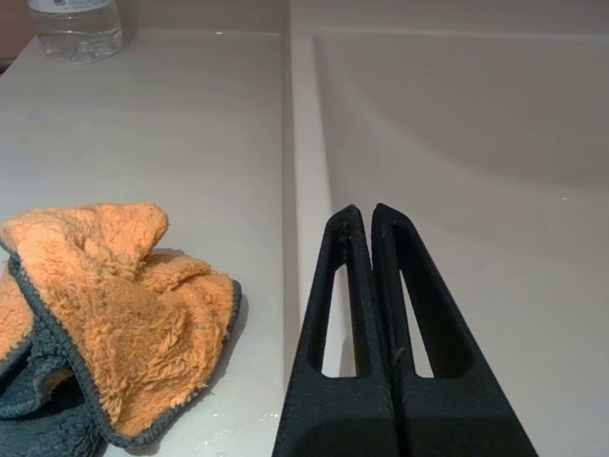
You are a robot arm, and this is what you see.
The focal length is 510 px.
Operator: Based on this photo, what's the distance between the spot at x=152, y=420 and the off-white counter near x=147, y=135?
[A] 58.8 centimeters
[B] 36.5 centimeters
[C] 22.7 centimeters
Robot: C
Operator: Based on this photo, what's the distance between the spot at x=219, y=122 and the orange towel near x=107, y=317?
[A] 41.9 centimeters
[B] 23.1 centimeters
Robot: B
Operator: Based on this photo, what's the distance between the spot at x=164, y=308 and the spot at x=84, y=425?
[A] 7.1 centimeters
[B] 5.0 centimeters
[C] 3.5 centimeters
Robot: B
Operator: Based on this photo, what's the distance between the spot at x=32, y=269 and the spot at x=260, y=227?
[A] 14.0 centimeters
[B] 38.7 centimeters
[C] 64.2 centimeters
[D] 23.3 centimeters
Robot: A
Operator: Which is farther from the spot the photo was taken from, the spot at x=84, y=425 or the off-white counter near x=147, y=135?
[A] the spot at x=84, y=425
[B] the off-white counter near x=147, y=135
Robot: B
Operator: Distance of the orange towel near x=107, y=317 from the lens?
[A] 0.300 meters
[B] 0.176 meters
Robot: B
